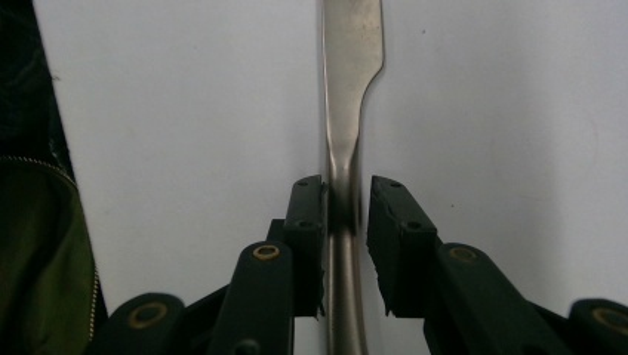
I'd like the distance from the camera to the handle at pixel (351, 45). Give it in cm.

The handle at pixel (351, 45) sits about 11.1 cm away.

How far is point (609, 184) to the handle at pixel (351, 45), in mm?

107 mm or so.

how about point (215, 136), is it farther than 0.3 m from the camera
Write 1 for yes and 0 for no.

0

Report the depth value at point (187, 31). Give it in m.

It's roughly 0.110 m from the lens.

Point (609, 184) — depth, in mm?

Approximately 118 mm.

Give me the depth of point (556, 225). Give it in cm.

Estimated at 11.8 cm.

